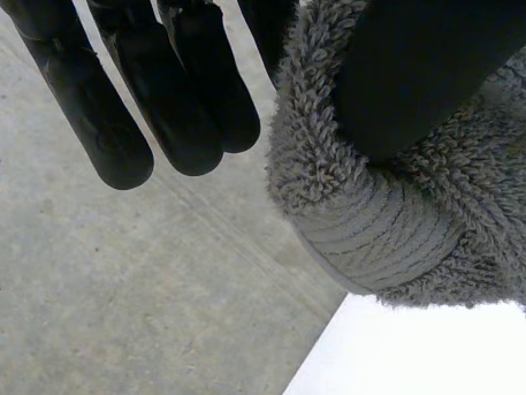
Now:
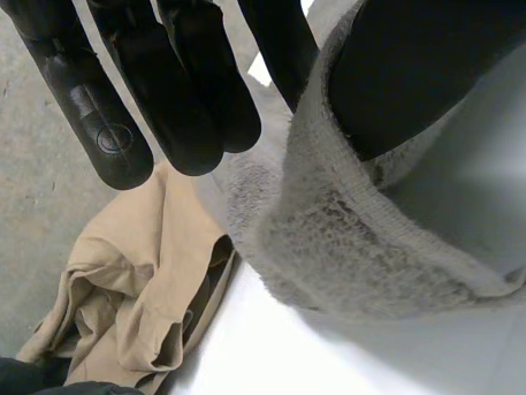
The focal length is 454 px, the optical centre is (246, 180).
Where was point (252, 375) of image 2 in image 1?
out of view
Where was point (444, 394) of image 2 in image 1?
out of view
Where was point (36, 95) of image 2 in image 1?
[139, 305]
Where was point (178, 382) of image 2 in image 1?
out of view
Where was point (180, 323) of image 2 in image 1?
out of view
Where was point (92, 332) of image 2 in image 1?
out of view
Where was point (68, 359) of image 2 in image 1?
out of view
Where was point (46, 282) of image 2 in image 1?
out of view
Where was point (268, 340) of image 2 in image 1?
out of view
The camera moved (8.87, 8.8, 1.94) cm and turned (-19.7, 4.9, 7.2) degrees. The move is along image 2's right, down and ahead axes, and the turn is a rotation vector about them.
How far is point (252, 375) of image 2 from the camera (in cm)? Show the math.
In image 1: out of view, so can't triangulate
Depth: about 25.0 cm
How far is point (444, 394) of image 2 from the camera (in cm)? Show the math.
In image 1: out of view, so can't triangulate
Depth: about 15.3 cm
